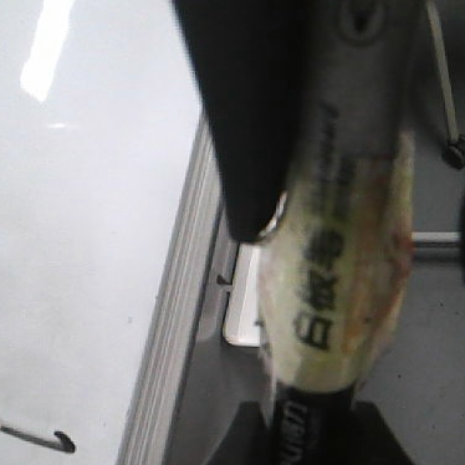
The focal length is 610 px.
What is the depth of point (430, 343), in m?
1.057
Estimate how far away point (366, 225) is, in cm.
8.5
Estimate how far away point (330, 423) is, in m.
0.102
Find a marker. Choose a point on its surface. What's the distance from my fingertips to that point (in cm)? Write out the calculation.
Where the fingertips would meet: at (305, 447), depth: about 11.6 cm
Marker: at (336, 257), depth: about 8.7 cm
Forward = object depth - fingertip depth = 8.7 - 11.6 = -2.9 cm
Right of the fingertips: about 0.4 cm
Down from the fingertips: about -3.5 cm
Straight-line distance = sqrt(forward^2 + right^2 + down^2) = sqrt((-2.9)^2 + 0.4^2 + (-3.5)^2) = 4.6 cm
